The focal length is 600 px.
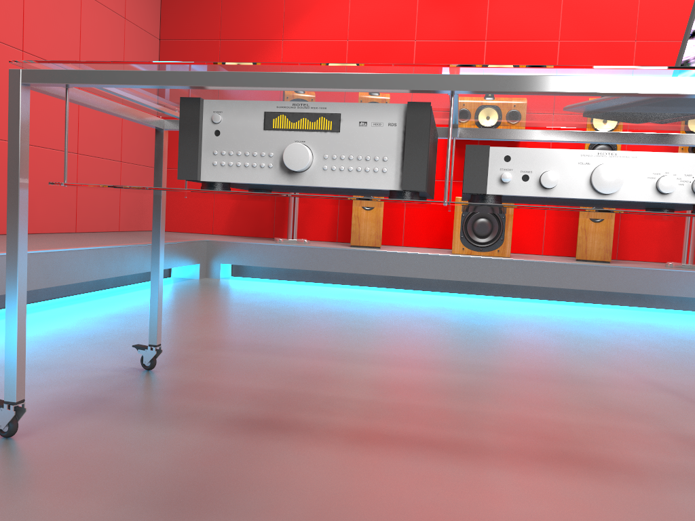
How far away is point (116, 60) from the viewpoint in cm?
416

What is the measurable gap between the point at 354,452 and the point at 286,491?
0.21 meters

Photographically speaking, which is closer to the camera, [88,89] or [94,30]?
[88,89]

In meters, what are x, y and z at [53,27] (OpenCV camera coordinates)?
(-1.71, -1.36, 3.51)

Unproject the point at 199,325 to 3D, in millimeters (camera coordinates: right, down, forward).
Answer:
(-566, 251, 2307)

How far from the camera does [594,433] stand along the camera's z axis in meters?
1.33

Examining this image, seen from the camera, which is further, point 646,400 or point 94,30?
point 94,30

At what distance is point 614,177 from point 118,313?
2.08m

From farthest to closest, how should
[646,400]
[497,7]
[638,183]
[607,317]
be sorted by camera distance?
[497,7] → [607,317] → [646,400] → [638,183]

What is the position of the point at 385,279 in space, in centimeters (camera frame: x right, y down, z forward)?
(25, 13, 391)

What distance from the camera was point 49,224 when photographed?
3595mm

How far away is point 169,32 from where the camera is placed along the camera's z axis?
4.70 metres

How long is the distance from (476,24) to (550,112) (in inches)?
133

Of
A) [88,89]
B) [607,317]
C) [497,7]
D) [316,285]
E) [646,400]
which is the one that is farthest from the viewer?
[497,7]

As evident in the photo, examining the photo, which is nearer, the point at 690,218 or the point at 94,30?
the point at 690,218

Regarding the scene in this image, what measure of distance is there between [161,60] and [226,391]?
3923 mm

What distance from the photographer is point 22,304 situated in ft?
3.61

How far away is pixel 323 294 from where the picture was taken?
11.2 ft

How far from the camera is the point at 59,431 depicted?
117cm

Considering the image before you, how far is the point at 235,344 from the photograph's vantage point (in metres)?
2.01

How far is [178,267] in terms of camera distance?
385 centimetres

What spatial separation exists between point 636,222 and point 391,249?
1.73 metres

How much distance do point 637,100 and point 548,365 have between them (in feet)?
3.56
